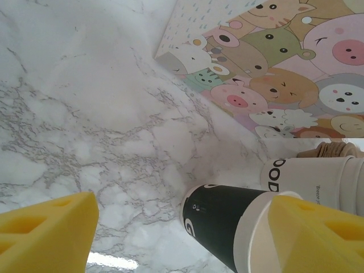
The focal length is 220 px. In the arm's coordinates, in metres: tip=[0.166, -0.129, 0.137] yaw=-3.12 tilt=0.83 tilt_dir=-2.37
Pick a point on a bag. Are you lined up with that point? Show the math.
Bag: pixel (273, 62)
Spot straight below the gripper: (93, 170)
Offset right in the picture ≈ 0.105 m
Offset up in the picture ≈ 0.091 m
Picture right, in the arm's axes = (cos(yaw), sin(yaw)) = (cos(-3.12), sin(-3.12)) = (-1.000, -0.022)
Picture up, in the arm's axes = (-sin(yaw), cos(yaw)) = (0.022, -1.000)
Move = offset right × picture right + offset up × picture up = 0.105 × (-1.000, -0.022) + 0.091 × (0.022, -1.000) = (-0.103, -0.093) m
Target = tip + move = (0.166, -0.129) + (-0.103, -0.093) = (0.063, -0.222) m
Distance to move = √((-0.103)² + (-0.093)²) = 0.139 m
Lined up (within 0.02 m)? 0.139 ≥ 0.02, so no
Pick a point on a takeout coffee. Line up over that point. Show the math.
Takeout coffee: pixel (227, 225)
Spot straight below the gripper: (93, 170)
Offset right in the picture ≈ 0.084 m
Offset up in the picture ≈ -0.043 m
Picture right, in the arm's axes = (cos(yaw), sin(yaw)) = (cos(-3.12), sin(-3.12)) = (-1.000, -0.022)
Picture up, in the arm's axes = (-sin(yaw), cos(yaw)) = (0.022, -1.000)
Move = offset right × picture right + offset up × picture up = 0.084 × (-1.000, -0.022) + (-0.043) × (0.022, -1.000) = (-0.085, 0.041) m
Target = tip + move = (0.166, -0.129) + (-0.085, 0.041) = (0.081, -0.088) m
Distance to move = √((-0.085)² + 0.041²) = 0.094 m
Lined up to begin with (within 0.02 m)? 0.094 ≥ 0.02, so no
